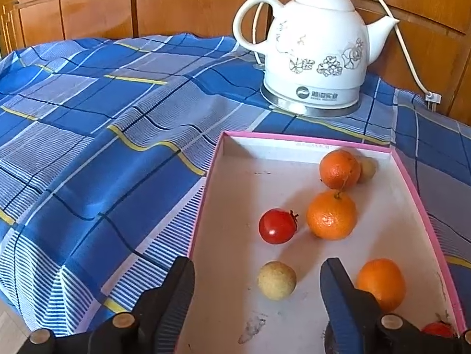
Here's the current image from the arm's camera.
[INFO] width across the red tomato at <278, 225> (millimetres): 30
[INFO] the red tomato at <278, 225> distance to camera (millimetres): 218
[INFO] range the blue checked cloth at <73, 162> to the red tomato at <278, 225> (millimetres): 218
[INFO] distance camera to the blue checked cloth at <73, 162> (millimetres): 263
